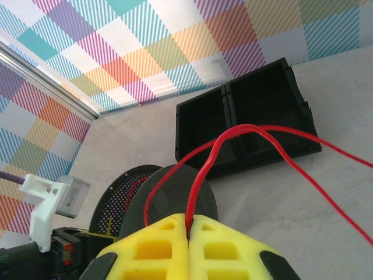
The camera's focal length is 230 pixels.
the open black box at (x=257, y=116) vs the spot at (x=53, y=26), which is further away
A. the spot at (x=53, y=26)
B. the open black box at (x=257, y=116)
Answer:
A
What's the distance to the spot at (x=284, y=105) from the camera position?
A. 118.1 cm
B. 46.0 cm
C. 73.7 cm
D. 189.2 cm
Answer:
B
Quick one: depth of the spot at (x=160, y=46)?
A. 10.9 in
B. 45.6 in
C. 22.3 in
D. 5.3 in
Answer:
C
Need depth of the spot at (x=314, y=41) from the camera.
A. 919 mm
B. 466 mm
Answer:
B
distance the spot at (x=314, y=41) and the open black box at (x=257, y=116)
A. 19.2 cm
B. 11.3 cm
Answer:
A
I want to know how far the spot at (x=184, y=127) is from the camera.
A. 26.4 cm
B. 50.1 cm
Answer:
B
